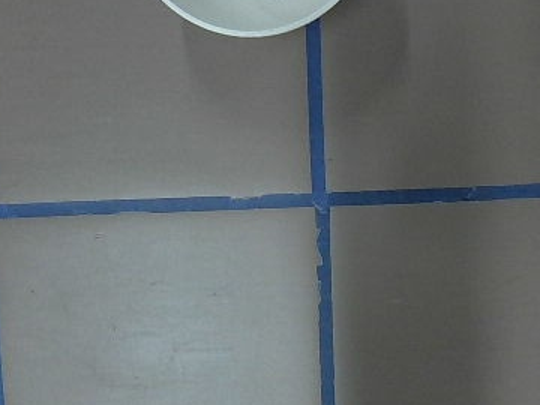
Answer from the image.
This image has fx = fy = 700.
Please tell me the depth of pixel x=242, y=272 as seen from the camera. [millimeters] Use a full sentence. Pixel x=242, y=272 appears at a camera distance of 488 mm.
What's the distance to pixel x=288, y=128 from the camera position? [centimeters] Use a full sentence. From the viewpoint of this photo, pixel x=288, y=128 is 48.2 cm away.
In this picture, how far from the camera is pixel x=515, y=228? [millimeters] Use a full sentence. The depth of pixel x=515, y=228 is 477 mm.
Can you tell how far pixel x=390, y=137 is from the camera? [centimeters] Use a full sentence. From the viewpoint of this photo, pixel x=390, y=137 is 47.8 cm away.
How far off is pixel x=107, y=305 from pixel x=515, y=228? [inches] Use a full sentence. The distance from pixel x=515, y=228 to pixel x=107, y=305 is 11.5 in.
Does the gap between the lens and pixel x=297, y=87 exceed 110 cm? no
